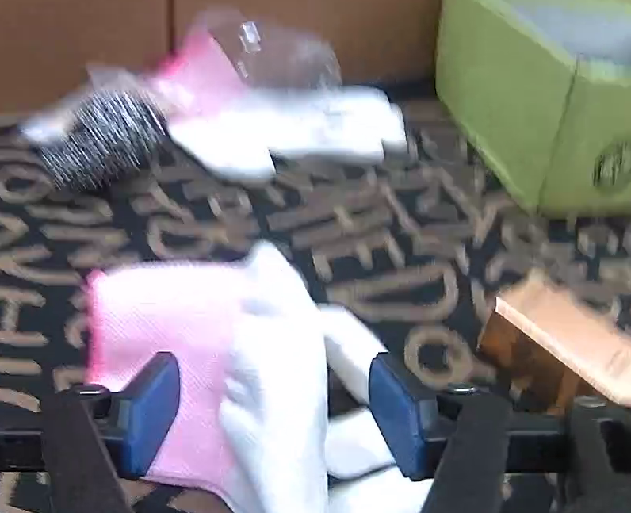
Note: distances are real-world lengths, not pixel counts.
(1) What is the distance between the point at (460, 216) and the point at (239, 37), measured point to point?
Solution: About 18.1 cm apart.
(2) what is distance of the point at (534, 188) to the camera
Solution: It's about 30.2 cm away.
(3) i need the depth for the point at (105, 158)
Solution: That's 26.9 cm.
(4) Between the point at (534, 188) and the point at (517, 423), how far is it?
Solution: About 23.1 cm apart.
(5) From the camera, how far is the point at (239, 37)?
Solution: Roughly 35.6 cm from the viewpoint.
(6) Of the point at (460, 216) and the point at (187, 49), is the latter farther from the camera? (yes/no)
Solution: yes
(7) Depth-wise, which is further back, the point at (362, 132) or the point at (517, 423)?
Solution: The point at (362, 132), I'd say.
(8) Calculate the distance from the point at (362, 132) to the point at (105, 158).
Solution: Close to 14.4 cm.
